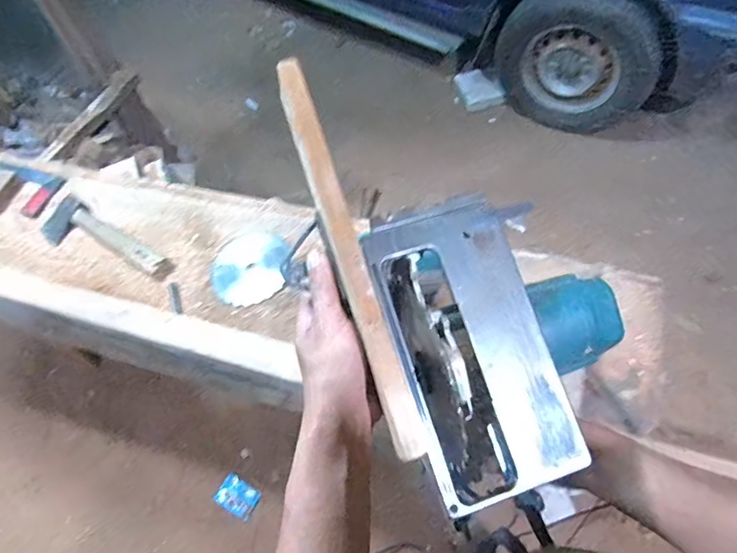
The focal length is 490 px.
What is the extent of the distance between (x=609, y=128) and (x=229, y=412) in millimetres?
1962

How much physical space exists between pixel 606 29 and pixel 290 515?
2060 millimetres

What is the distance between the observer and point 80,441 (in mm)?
1479

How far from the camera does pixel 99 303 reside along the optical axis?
32.46 inches

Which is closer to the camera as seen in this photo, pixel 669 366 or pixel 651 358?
pixel 651 358

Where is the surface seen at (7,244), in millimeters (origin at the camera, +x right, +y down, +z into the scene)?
(-850, -76, 1160)

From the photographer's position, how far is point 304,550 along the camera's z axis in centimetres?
32.8

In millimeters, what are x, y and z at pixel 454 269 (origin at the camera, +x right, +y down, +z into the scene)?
(74, -6, 423)

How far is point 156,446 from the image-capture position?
144.4 centimetres

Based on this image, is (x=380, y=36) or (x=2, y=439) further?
(x=380, y=36)

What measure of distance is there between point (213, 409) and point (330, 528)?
1225 millimetres

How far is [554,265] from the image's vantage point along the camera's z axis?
36.79 inches

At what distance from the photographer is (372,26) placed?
2.496m

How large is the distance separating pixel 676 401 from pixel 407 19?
1.981m

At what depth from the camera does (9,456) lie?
1528 millimetres

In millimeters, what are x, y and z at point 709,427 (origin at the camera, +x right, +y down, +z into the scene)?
(1018, 449, 1470)

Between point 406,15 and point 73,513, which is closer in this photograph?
point 73,513

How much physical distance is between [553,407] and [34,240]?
119.5cm

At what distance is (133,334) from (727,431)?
1.634 metres

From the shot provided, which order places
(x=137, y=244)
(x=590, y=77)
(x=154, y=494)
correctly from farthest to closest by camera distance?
(x=590, y=77), (x=154, y=494), (x=137, y=244)

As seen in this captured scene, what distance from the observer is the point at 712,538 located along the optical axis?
0.405 metres

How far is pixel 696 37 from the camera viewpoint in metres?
1.710

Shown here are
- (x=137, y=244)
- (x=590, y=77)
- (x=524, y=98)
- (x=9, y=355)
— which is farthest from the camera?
(x=524, y=98)
